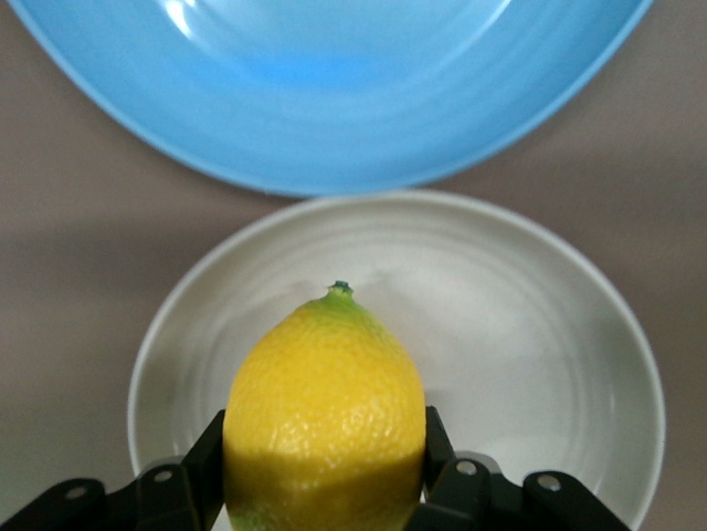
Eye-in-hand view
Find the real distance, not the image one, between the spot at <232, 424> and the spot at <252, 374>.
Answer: I'd say 0.014 metres.
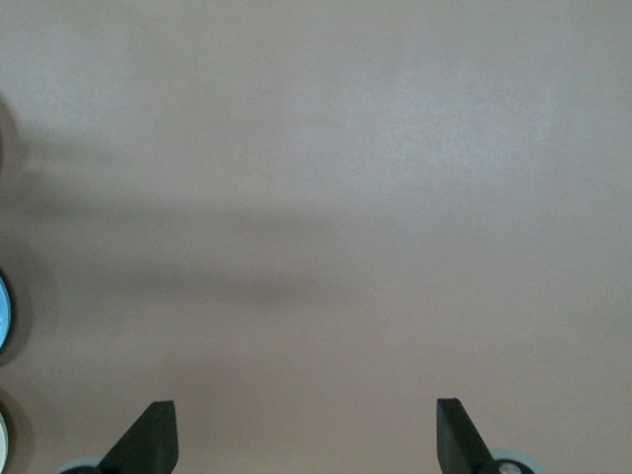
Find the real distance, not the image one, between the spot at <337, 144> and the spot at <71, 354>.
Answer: I'd say 0.463 metres.
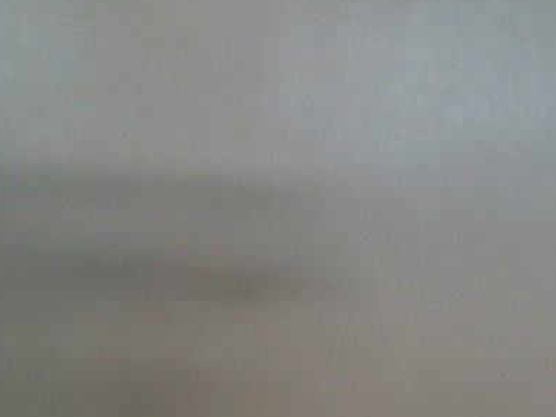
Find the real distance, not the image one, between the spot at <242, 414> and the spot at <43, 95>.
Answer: I'd say 0.389 metres.
